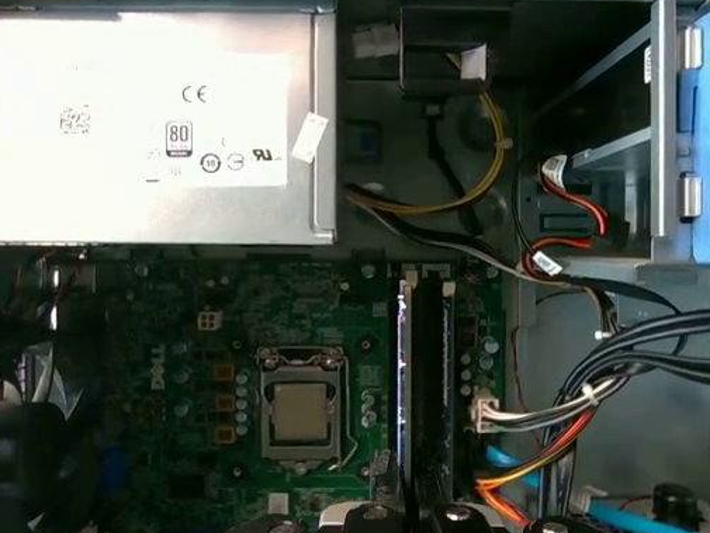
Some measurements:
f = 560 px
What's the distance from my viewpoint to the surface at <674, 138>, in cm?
Around 17.3 centimeters.
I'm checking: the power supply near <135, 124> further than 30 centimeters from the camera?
No.
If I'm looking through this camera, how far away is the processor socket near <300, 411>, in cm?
Around 32.1 centimeters.
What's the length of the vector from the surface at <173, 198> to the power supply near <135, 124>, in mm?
Around 27 millimeters.
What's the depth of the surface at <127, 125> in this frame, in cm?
Around 18.2 centimeters.
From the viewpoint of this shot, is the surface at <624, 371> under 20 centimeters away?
No.
